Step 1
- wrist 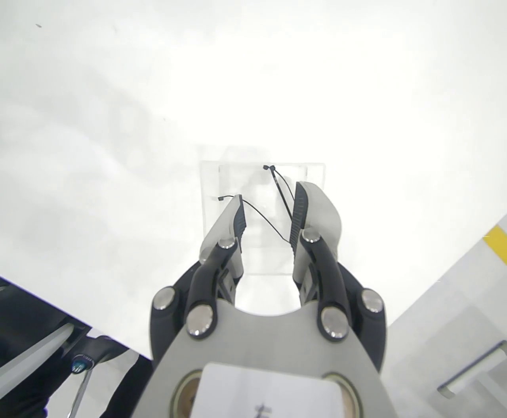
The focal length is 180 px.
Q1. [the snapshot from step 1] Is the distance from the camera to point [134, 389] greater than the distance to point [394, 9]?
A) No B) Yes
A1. B) Yes

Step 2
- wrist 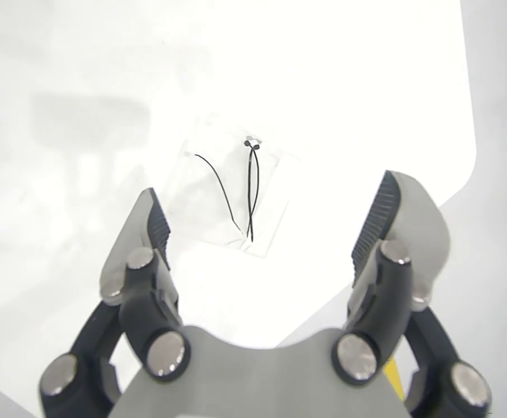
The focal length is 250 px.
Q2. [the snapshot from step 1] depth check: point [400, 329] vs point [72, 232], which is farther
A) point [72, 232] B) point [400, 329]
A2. B) point [400, 329]

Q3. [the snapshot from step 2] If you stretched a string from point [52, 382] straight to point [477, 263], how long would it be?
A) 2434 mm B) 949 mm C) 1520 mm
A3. A) 2434 mm

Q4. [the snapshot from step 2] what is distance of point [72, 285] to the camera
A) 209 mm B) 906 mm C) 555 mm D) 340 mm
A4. A) 209 mm

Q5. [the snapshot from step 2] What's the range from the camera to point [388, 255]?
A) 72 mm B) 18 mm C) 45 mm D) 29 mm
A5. A) 72 mm

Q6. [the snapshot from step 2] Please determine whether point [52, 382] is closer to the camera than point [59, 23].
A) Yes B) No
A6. A) Yes

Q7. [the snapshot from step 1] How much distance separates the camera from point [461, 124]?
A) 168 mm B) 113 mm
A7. A) 168 mm

